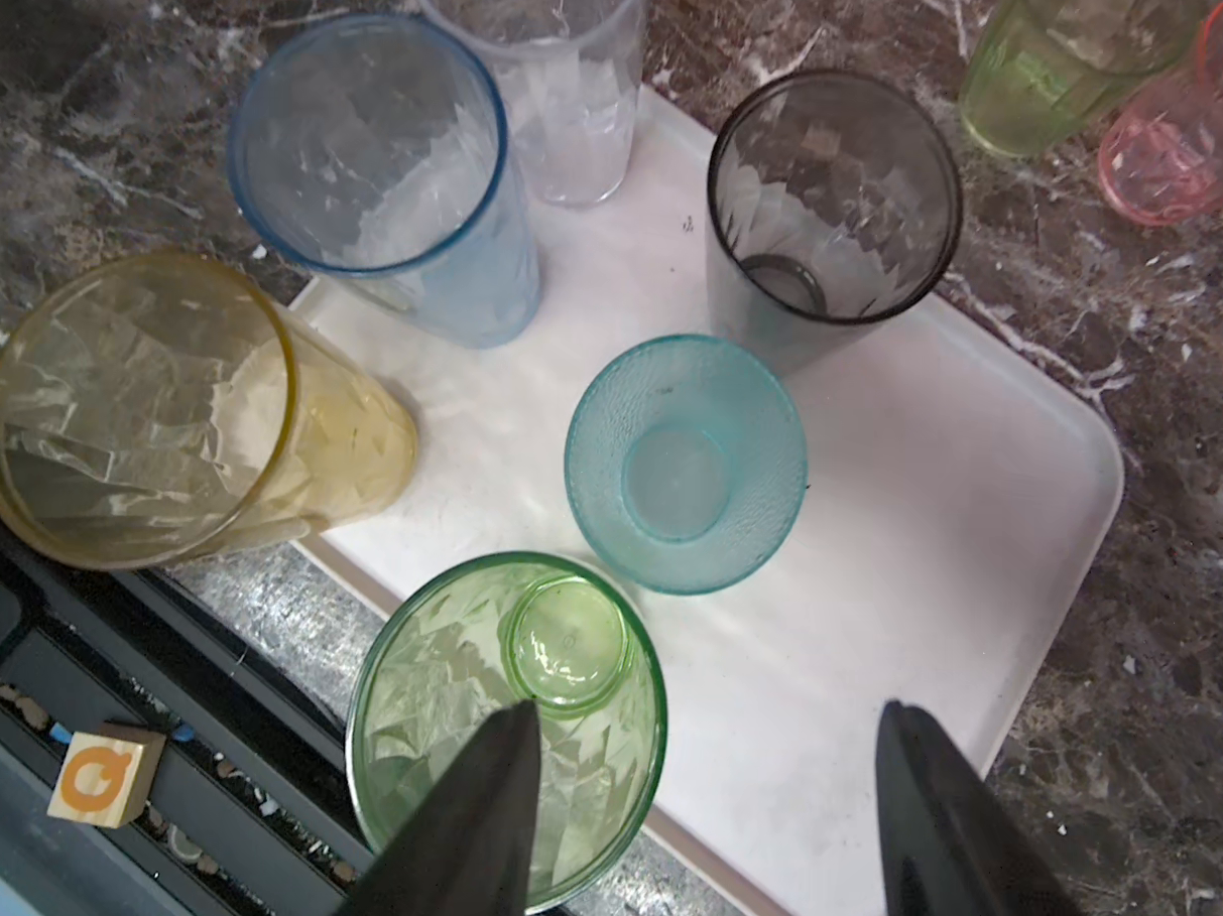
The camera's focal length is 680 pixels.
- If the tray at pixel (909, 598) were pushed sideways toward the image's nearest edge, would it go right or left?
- right
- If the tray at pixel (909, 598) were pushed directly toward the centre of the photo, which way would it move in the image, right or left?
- left
